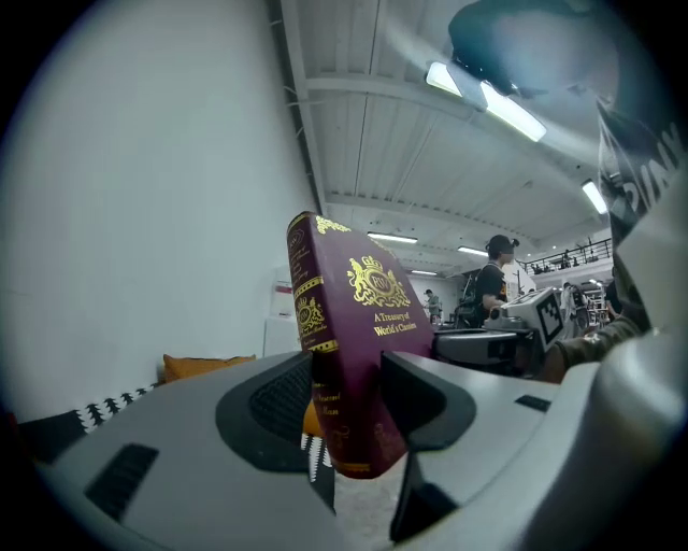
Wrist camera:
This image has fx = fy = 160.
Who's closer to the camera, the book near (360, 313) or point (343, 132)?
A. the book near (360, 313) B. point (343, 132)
A
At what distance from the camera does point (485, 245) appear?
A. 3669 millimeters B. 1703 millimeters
A
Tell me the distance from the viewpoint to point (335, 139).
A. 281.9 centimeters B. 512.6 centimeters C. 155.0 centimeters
C
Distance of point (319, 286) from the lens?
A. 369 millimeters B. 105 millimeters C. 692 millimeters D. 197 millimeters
B
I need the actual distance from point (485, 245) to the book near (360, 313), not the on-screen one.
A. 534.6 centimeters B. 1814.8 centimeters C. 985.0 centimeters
A
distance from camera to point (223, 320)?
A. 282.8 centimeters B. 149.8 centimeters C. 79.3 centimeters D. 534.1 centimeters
C
